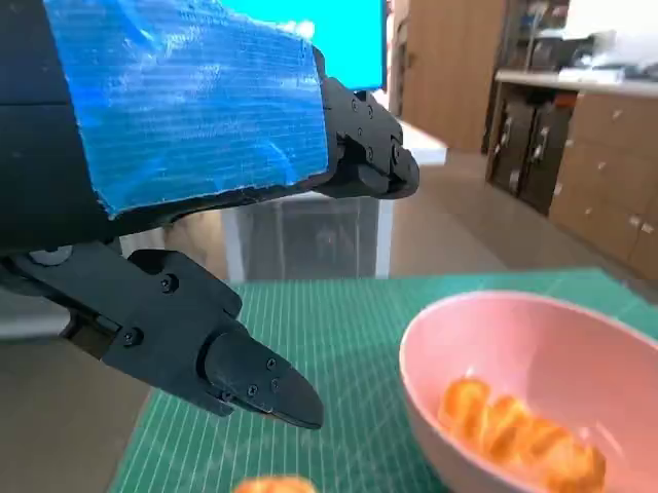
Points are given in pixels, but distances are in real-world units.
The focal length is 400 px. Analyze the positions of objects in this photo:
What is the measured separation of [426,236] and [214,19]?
2243 mm

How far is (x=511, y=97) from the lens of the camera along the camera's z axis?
9.597 feet

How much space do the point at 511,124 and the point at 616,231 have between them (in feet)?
3.991

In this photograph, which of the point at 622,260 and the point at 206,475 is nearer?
the point at 206,475

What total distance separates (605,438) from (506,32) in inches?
138.96

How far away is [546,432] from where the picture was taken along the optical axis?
263 mm

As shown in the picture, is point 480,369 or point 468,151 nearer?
point 480,369

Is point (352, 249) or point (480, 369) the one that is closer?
point (480, 369)

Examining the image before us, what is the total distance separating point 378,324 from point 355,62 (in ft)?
2.925

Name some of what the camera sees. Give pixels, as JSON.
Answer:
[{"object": "bun", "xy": [272, 485]}]

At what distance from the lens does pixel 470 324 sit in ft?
1.165

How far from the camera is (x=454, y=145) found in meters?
3.610

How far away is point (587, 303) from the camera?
50.6cm

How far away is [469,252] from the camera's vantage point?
2.058 meters

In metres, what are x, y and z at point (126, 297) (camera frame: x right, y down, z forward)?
(-0.038, 0.009, 0.075)

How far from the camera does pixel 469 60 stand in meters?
3.305

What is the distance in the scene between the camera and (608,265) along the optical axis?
75.39 inches

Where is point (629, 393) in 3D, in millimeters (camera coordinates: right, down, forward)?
(220, 106, 291)
